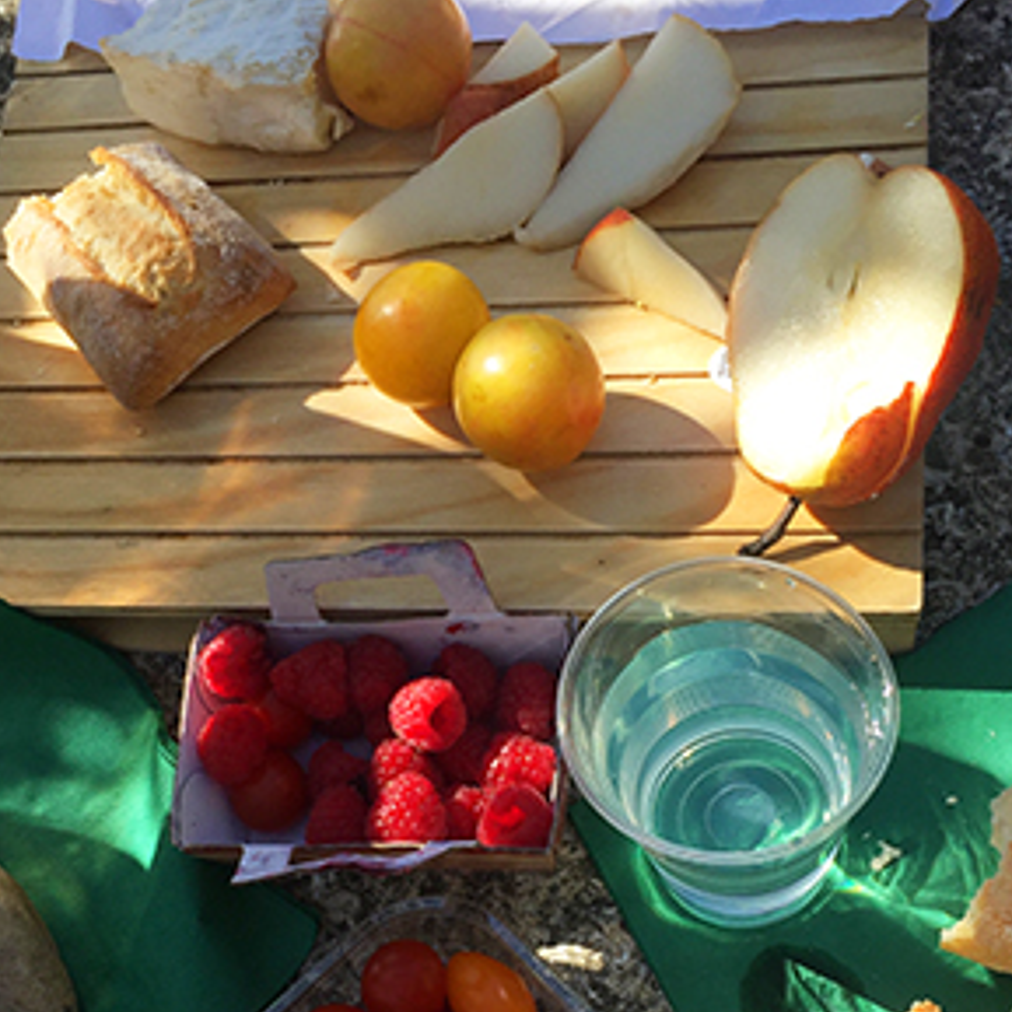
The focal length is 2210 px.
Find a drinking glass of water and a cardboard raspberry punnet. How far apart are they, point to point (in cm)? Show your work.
Drinking glass of water: pixel (730, 730), depth ≈ 52.6 cm
Cardboard raspberry punnet: pixel (365, 635), depth ≈ 53.2 cm
Gap across the image ≈ 9.0 cm
Depth gap = 53.2 − 52.6 = 0.6 cm
Straight-line distance = √(gap across the image² + depth gap²) = √(9.0² + 0.6²) = 9.0 cm
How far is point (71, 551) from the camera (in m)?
0.567
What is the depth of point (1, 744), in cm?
56.9
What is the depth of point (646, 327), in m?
0.561
